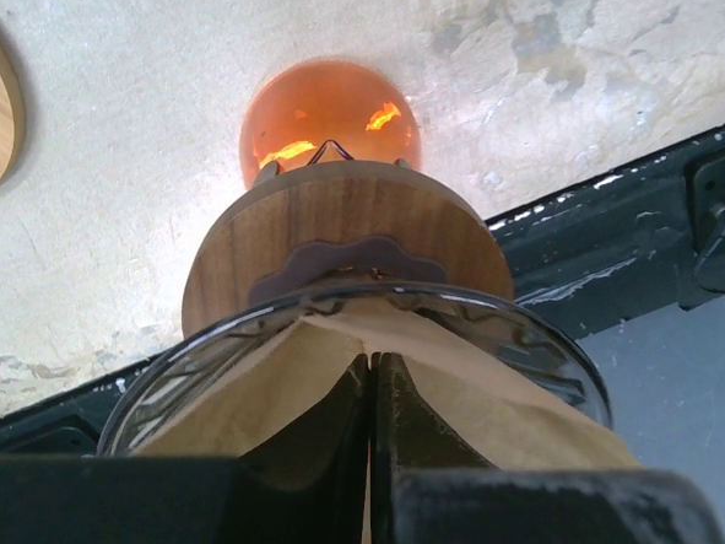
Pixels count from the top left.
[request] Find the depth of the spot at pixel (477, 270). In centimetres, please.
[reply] Approximately 15.0 centimetres.
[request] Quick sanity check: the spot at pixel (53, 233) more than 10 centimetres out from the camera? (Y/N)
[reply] Y
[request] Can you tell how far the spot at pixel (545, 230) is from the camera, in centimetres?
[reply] Roughly 30.9 centimetres from the viewpoint.
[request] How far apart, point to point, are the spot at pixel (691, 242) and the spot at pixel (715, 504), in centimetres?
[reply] My estimate is 33.8 centimetres.
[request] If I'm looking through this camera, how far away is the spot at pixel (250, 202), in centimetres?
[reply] Roughly 14.1 centimetres.
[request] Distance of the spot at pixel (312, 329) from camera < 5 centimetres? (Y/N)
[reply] N
